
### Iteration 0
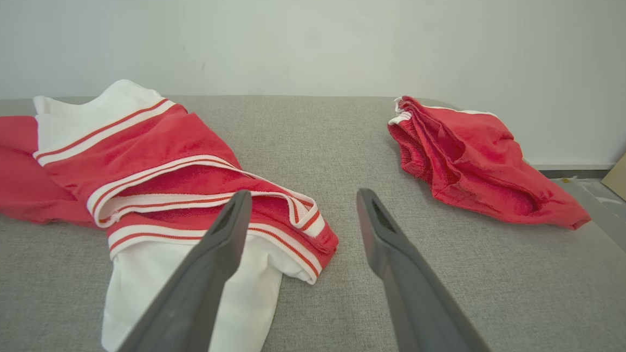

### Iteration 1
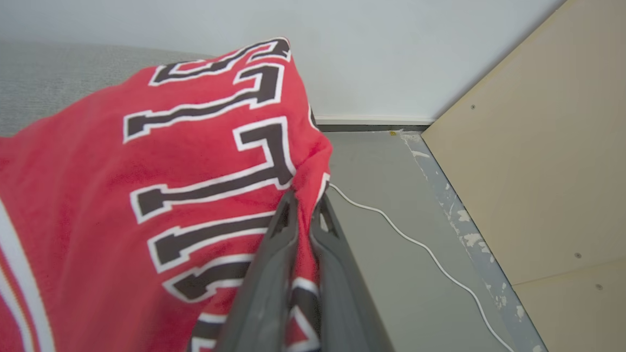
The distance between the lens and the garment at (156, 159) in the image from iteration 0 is 21.4 cm.
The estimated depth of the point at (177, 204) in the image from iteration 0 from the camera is 19.2 cm.
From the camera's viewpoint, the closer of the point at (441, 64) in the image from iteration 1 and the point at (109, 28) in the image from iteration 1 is the point at (109, 28) in the image from iteration 1.
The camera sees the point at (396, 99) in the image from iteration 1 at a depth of 80.2 cm.
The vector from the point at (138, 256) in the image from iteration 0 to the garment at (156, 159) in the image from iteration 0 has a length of 8.2 cm.
